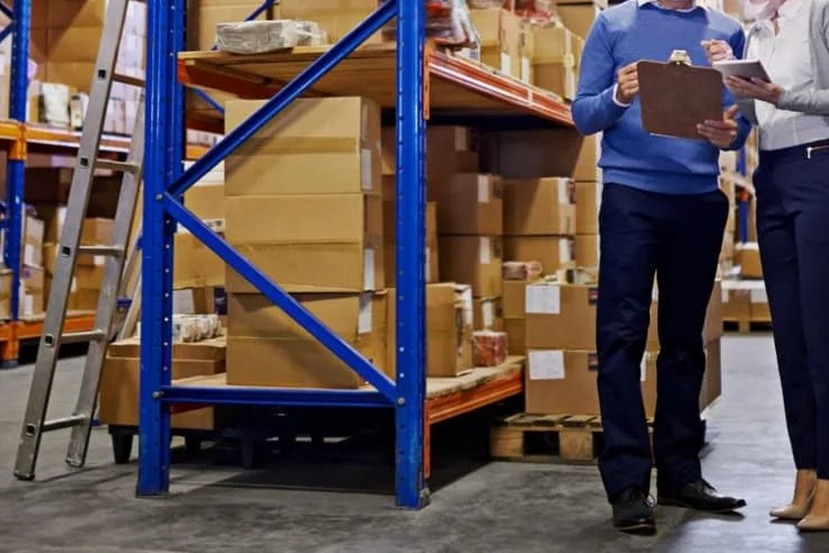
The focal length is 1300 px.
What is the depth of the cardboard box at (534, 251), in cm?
644.5
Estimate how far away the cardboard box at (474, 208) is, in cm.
600.8
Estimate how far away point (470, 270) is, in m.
5.95
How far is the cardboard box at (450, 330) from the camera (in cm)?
529.7
